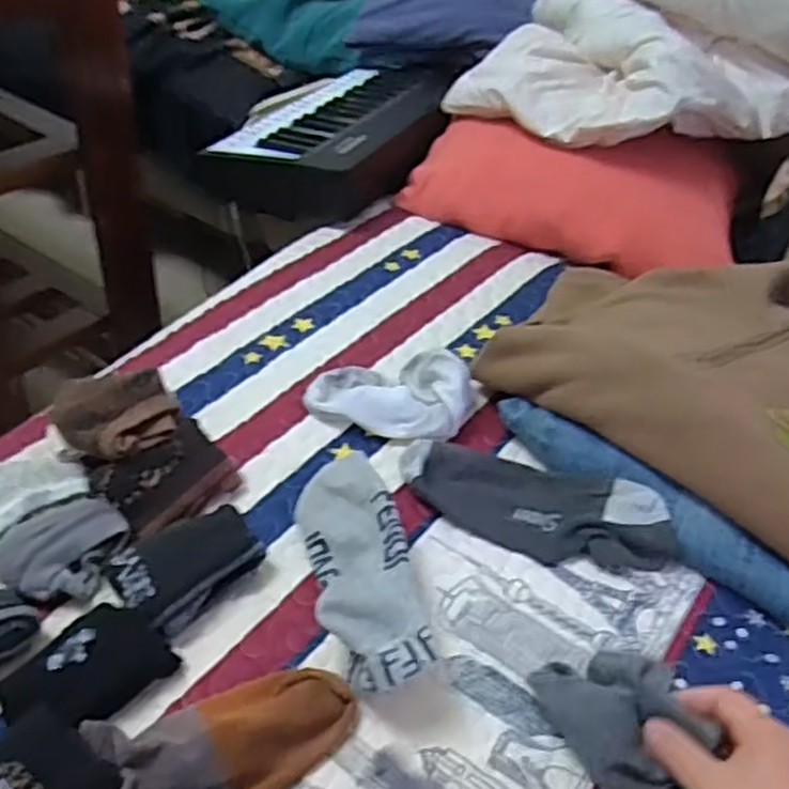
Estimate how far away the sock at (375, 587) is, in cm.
53.8
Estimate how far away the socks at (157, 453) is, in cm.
58.8
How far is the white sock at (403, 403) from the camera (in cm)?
68.1
